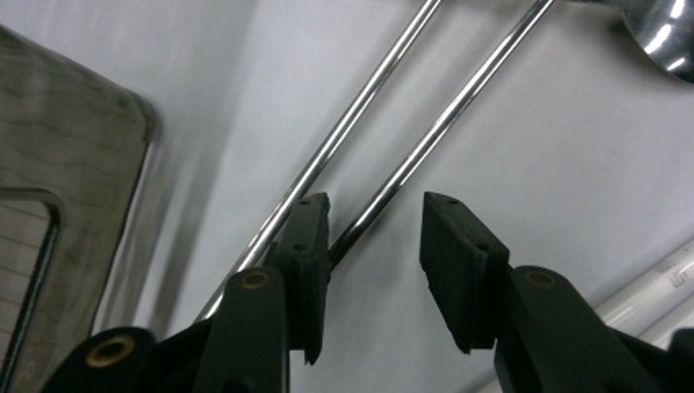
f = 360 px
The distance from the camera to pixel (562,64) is 11.9 centimetres.
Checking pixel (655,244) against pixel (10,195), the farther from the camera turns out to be pixel (655,244).
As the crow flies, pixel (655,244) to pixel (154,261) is 17.1 centimetres.
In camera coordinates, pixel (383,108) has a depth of 12.1 centimetres.
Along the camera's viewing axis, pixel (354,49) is 12.2 centimetres out.
